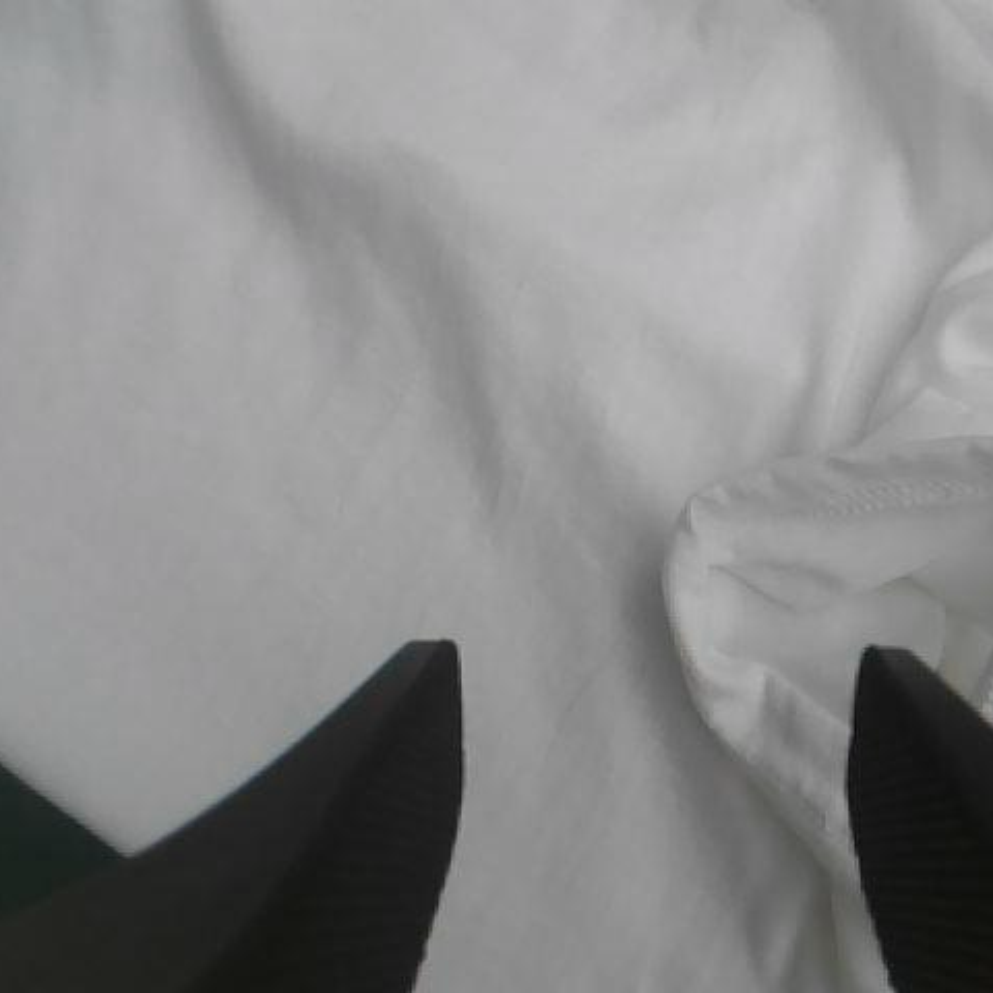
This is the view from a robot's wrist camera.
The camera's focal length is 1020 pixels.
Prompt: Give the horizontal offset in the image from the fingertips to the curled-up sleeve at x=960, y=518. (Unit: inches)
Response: 2.6 in right

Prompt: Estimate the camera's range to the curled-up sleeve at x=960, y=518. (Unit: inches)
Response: 8.7 in

